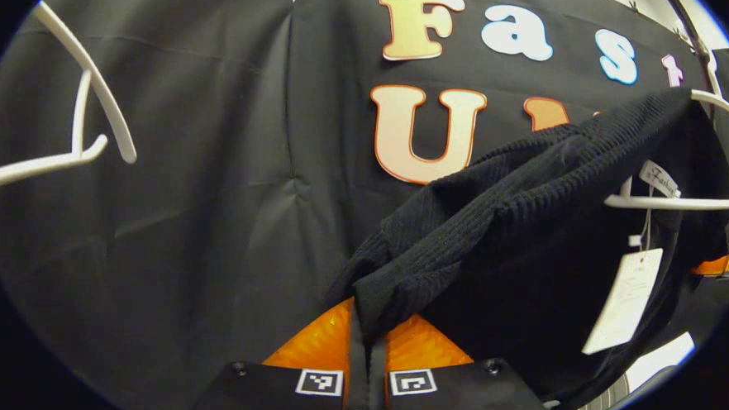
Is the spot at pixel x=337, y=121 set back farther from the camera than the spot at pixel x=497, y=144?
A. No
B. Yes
B
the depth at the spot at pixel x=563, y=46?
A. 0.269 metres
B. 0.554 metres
B
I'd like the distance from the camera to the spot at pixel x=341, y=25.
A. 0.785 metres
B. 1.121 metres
A
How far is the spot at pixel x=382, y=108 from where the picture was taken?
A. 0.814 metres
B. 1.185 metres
A
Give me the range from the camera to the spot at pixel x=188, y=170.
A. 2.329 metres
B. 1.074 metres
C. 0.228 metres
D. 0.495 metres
D
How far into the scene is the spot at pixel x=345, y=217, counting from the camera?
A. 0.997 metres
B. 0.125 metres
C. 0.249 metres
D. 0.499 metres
A
